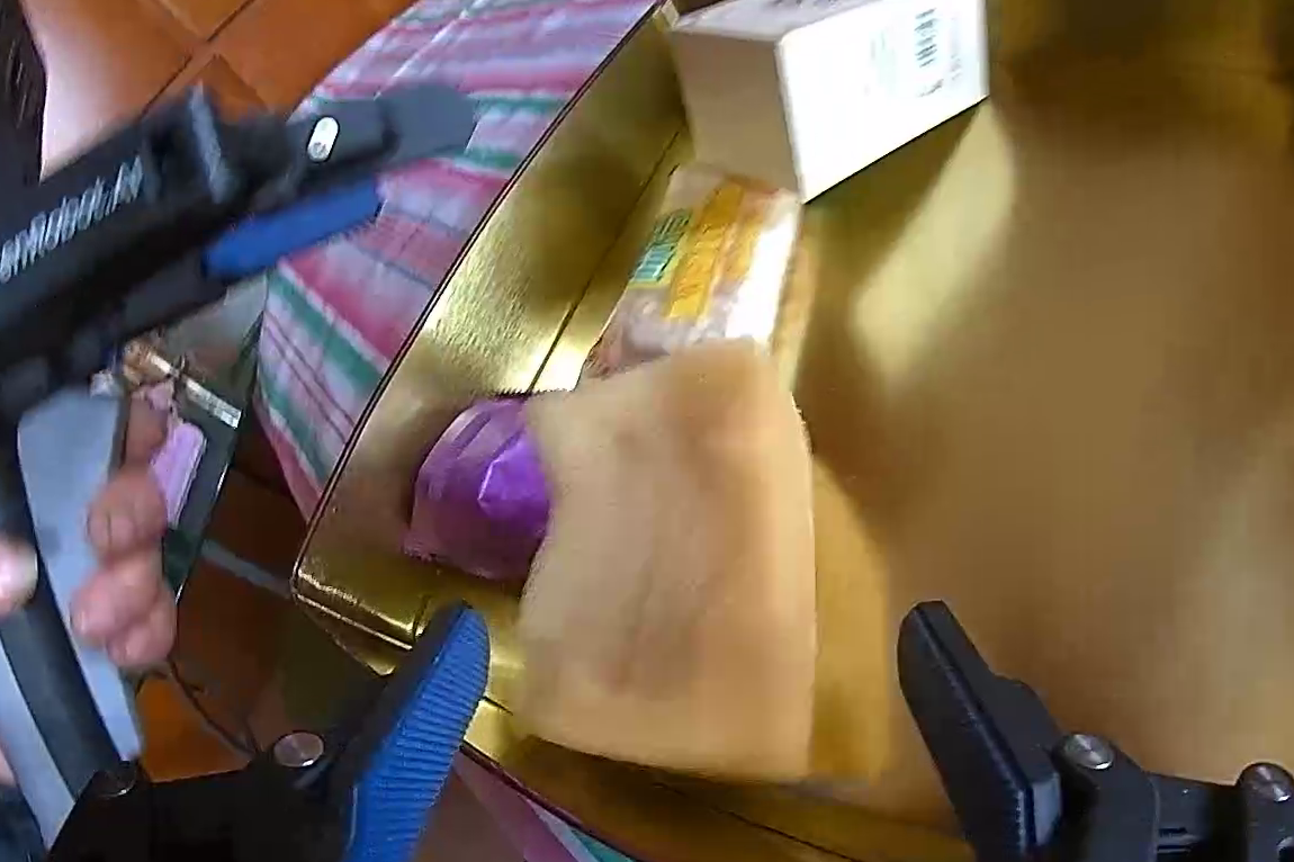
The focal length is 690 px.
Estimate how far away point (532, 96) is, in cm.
39.0
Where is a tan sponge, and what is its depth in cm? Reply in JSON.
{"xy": [685, 571], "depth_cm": 12.3}
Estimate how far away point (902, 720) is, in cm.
13.7
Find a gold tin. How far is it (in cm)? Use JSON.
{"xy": [1158, 368], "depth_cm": 14.7}
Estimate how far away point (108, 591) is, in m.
0.110
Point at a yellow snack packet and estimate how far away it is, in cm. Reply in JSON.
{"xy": [708, 267], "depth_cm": 19.8}
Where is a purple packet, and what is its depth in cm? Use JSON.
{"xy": [488, 492], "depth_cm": 17.2}
